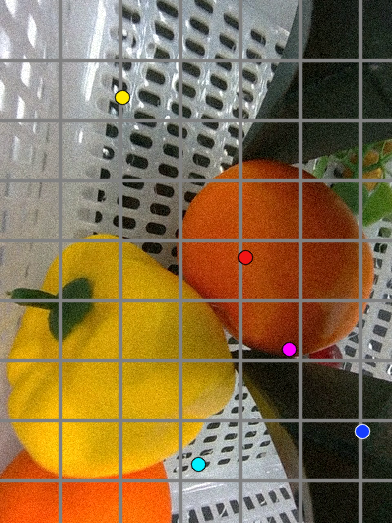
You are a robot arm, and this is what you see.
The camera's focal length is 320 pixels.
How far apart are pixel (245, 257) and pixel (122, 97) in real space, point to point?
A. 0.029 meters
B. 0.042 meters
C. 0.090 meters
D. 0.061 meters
C
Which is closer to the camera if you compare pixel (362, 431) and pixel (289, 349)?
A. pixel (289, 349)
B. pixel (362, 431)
B
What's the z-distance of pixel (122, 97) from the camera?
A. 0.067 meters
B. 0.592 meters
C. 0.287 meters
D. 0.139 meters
D
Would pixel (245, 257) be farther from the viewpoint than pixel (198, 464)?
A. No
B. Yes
A
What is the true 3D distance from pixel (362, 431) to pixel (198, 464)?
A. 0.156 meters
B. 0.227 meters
A
